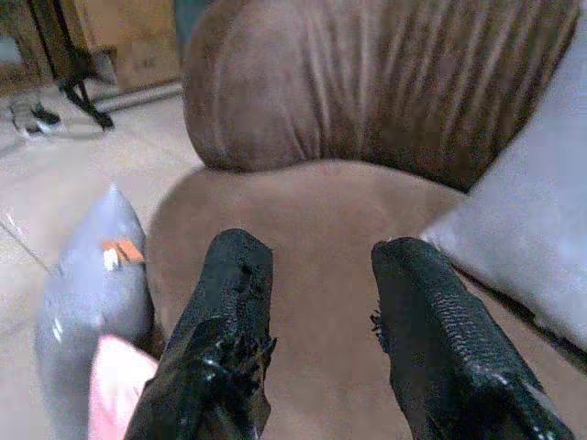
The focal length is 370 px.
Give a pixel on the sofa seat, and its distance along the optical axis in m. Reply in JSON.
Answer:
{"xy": [321, 221], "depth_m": 0.519}

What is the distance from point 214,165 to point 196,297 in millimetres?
593

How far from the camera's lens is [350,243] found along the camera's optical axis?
485mm

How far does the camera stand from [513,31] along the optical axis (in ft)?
1.829

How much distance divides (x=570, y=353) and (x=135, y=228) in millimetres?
572

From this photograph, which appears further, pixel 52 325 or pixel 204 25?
pixel 204 25

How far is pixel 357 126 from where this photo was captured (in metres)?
0.673

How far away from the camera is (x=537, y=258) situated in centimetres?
37.2

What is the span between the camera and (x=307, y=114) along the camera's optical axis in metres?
0.635

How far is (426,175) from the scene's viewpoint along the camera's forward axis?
68.0 centimetres

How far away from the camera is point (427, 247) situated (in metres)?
0.088

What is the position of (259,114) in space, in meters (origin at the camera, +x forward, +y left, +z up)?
(0.590, 0.056, 0.165)

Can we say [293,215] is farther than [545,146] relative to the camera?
Yes

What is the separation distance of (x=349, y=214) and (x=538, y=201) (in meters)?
0.233

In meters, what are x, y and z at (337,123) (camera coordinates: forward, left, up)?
(0.664, -0.077, 0.169)

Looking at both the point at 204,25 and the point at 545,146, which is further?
the point at 204,25

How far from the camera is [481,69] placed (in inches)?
22.87

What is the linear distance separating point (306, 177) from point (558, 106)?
356 mm
